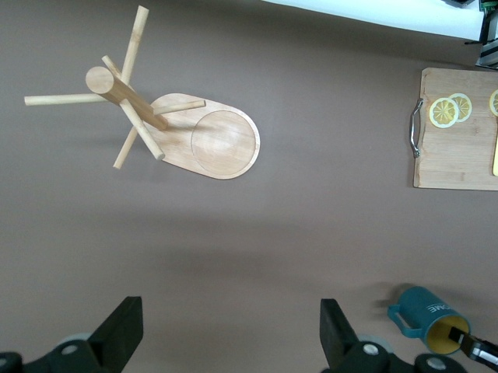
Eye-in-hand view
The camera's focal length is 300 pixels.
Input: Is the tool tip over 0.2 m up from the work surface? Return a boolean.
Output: True.
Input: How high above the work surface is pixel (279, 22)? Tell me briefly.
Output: It's 0.000 m up.
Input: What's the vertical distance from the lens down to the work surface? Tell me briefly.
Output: It's 0.578 m up.
